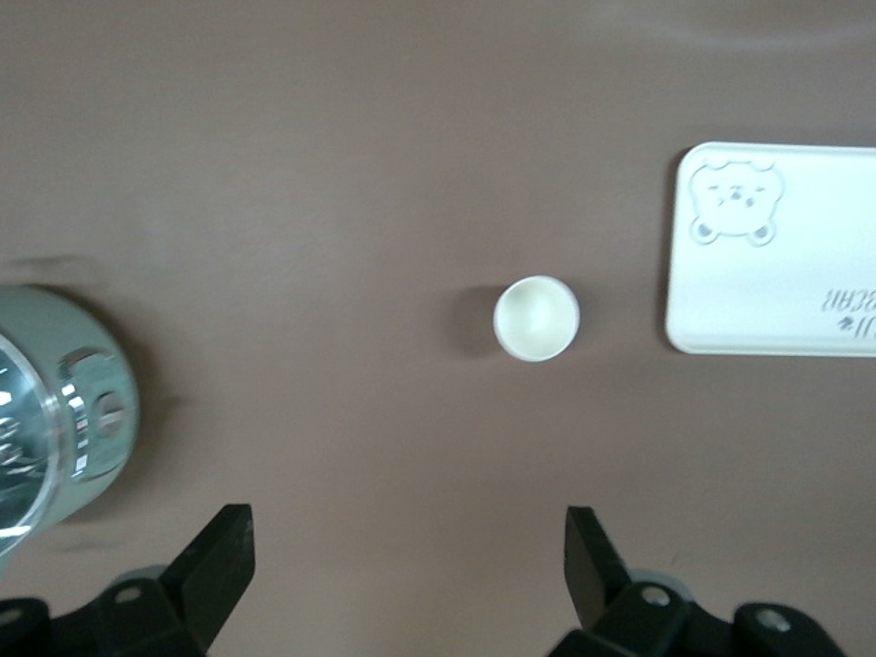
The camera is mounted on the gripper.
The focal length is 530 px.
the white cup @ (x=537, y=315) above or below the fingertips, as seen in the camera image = above
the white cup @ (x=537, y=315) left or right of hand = right
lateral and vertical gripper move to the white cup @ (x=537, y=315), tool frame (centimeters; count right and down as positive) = 11.1, -4.7
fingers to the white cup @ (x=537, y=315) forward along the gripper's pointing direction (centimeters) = 41.2
